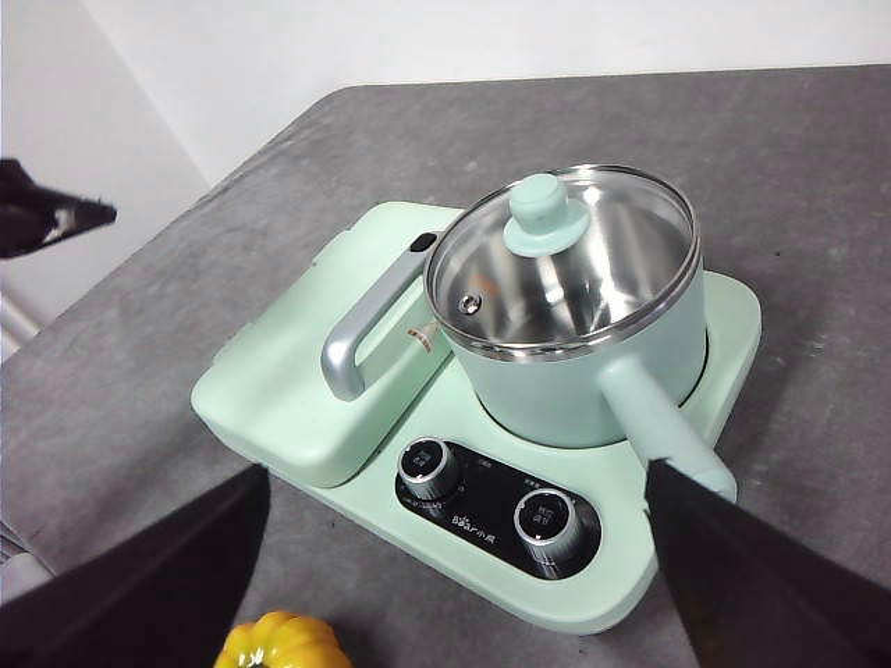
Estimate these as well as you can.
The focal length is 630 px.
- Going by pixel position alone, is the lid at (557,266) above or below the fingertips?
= above
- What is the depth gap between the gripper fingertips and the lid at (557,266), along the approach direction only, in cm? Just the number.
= 23
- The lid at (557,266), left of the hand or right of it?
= right
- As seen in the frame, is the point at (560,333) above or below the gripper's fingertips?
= above
